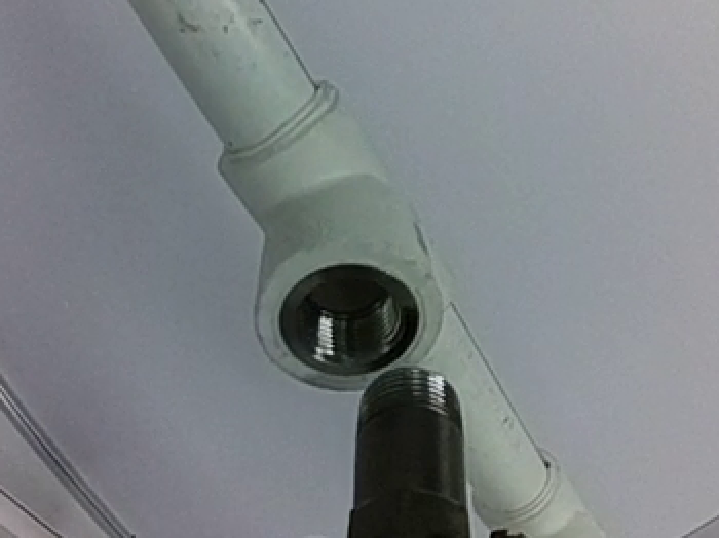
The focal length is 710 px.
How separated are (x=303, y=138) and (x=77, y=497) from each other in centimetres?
58.0

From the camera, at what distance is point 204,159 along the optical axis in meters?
0.541

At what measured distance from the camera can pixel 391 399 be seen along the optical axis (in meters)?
0.123

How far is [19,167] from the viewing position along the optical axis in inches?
21.22

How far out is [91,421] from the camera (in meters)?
0.616

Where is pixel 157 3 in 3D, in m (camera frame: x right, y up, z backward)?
(-0.044, 0.056, -0.140)

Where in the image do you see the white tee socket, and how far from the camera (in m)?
(309,216), 0.149 m

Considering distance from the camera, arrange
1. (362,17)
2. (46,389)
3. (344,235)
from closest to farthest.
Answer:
(344,235) < (362,17) < (46,389)

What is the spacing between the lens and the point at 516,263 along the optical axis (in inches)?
22.66

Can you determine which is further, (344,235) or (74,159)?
(74,159)

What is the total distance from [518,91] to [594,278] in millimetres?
174

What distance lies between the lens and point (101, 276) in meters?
0.570

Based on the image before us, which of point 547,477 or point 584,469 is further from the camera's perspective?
point 584,469

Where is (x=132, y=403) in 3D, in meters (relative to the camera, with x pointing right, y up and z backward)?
(-0.204, -0.122, -0.610)

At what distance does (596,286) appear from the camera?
0.584m

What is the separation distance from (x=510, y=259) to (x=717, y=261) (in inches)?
7.77

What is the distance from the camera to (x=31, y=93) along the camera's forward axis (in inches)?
20.45

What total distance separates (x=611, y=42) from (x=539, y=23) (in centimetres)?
6.2
